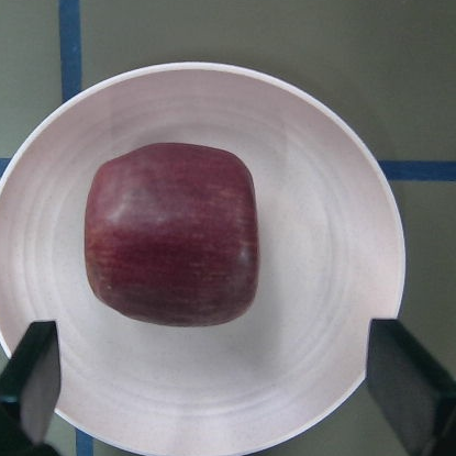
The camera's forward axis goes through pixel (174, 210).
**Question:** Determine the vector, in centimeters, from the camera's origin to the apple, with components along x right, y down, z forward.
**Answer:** (-0.1, 0.7, 17.9)

